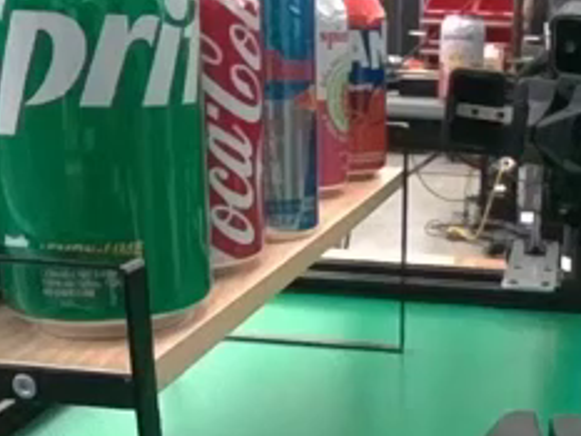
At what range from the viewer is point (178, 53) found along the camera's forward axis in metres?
0.27

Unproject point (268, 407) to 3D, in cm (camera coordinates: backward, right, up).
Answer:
(-60.3, -1.5, -14.0)

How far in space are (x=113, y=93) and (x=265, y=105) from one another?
0.14 meters

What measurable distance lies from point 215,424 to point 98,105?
37.1cm

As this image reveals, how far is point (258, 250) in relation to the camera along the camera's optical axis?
0.36 meters

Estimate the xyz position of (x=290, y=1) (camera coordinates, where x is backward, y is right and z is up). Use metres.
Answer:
(-0.400, 0.003, 0.101)

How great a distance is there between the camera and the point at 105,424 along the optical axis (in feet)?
1.89

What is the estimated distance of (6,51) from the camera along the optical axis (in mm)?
259

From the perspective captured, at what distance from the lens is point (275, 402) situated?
0.61 meters

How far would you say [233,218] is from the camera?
0.34 meters

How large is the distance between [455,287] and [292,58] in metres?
0.47

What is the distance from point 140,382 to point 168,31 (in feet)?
0.35

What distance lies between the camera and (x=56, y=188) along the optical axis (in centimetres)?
26.1

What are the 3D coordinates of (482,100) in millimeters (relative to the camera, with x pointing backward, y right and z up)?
(-592, 142, 87)

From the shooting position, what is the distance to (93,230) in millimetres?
262

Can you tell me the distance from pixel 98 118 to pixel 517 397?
0.43m

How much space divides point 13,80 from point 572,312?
63.5 cm

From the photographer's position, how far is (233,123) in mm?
337
